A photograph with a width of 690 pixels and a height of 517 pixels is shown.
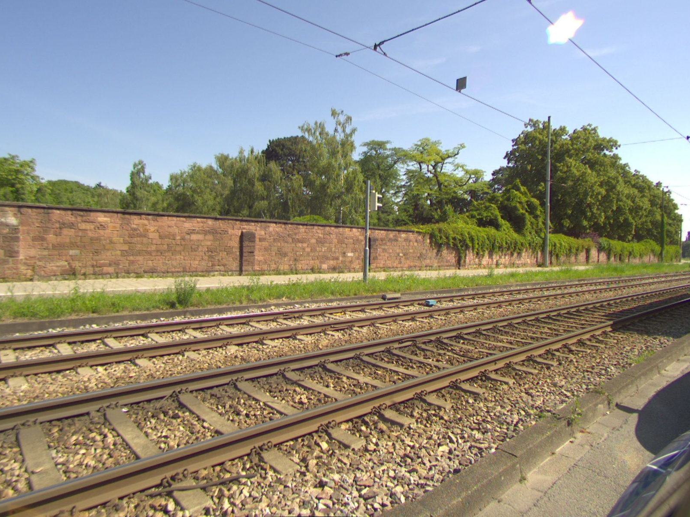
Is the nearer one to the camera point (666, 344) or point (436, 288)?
point (666, 344)

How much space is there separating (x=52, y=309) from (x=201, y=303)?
268 cm

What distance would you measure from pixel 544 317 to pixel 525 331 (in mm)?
1969

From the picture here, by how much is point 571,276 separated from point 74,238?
21.7 m

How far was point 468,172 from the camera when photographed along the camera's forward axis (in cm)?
4754

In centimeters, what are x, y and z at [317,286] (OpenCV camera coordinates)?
(-74, 71, 1140)

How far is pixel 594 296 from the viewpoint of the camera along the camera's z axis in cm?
1518

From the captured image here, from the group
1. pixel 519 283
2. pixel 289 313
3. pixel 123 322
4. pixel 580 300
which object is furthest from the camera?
pixel 519 283

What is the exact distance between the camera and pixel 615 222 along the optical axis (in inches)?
2513

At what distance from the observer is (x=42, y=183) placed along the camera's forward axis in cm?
6363

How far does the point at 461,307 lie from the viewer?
35.4 ft

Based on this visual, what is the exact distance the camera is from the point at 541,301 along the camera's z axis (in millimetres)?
13043

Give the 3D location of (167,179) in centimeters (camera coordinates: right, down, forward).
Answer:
(-2796, -1204, 6575)

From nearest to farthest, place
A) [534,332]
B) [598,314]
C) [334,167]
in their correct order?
[534,332] → [598,314] → [334,167]

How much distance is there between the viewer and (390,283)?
13.3 metres

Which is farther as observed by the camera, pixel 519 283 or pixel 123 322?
pixel 519 283

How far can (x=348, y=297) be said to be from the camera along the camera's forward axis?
37.0 feet

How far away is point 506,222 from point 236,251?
21923 mm

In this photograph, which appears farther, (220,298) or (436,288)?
(436,288)

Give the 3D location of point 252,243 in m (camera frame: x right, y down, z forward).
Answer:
(-3.49, -0.54, 15.85)

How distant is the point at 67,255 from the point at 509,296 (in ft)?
45.4

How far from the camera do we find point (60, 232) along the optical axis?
458 inches

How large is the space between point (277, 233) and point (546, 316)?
10023 millimetres
